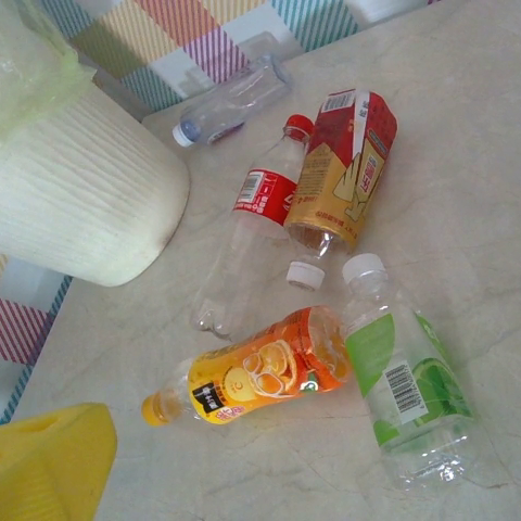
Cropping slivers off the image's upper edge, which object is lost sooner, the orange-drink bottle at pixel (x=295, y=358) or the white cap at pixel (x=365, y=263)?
The white cap
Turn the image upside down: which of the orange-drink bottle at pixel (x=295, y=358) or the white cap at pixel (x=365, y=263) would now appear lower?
The white cap
